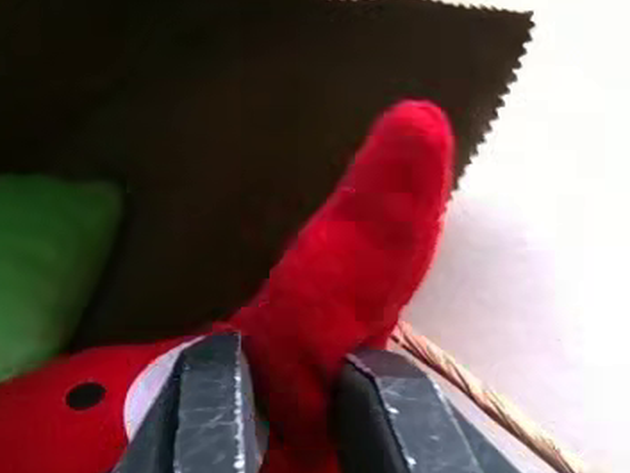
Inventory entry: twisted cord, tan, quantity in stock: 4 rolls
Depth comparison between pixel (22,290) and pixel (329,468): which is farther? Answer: Pixel (22,290) sits farther back.
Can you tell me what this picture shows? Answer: Two grey gripper fingers are at a soft red plush item with a pointed end, near a dark cloth with a zigzag edge, a green item and a twisted cord on a white surface.
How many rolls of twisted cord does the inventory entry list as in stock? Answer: The entry lists 4 rolls in stock.
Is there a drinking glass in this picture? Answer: No, there is no drinking glass in the picture.
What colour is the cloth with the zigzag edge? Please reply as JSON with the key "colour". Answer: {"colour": "dark brown"}
